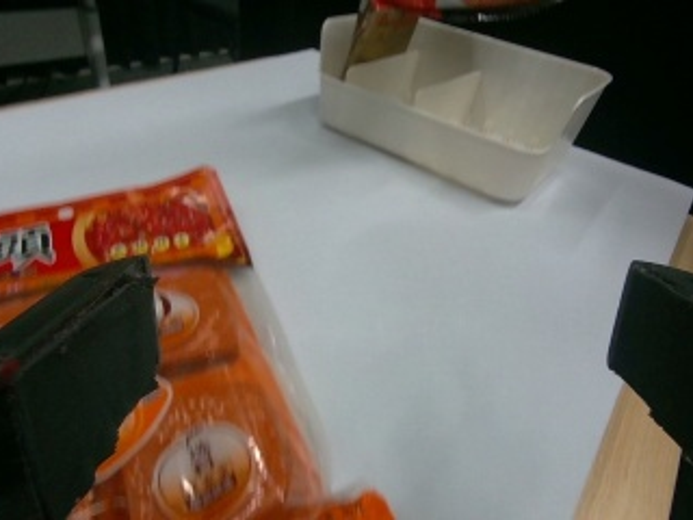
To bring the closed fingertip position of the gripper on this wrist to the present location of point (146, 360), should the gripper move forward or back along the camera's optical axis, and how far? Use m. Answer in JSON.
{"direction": "back", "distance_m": 0.035}

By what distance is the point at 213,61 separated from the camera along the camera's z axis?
96.87 inches

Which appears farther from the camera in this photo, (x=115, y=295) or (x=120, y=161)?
(x=120, y=161)

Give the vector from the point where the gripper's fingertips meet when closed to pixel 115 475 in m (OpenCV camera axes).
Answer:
(-0.085, 0.065, 0.042)

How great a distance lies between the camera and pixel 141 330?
3.04 inches

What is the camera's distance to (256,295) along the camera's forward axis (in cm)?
25.5

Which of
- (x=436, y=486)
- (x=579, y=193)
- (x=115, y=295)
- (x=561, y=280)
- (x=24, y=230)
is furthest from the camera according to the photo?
(x=579, y=193)

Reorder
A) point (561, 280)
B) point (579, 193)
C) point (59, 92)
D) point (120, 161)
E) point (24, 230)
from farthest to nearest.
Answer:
point (59, 92) → point (579, 193) → point (120, 161) → point (561, 280) → point (24, 230)

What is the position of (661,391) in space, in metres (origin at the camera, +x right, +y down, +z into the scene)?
(0.052, 0.022, 0.078)

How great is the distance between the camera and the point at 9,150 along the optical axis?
0.350 meters

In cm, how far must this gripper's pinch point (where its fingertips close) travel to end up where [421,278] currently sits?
19.0

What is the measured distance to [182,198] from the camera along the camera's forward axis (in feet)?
0.984

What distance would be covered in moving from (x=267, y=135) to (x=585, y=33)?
49.5 cm

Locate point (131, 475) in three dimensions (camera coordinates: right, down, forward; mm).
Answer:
(-72, 72, 156)

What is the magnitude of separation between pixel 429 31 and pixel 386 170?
0.180m

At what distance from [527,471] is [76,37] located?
1912 mm

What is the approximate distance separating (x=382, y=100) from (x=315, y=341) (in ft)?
0.784

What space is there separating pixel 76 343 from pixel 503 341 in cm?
24.2

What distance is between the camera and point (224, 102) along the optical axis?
0.475 meters

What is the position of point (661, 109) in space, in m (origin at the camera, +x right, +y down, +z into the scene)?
(0.422, -0.201, 0.630)

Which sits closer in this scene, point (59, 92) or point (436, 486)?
point (436, 486)

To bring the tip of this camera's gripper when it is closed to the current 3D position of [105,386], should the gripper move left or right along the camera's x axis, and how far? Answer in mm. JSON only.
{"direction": "left", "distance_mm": 43}

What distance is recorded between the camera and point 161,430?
0.171m

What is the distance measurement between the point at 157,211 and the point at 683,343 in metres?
0.279

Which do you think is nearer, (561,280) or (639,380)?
(639,380)

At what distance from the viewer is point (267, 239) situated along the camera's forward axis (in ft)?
1.011

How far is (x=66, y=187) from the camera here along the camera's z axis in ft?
1.057
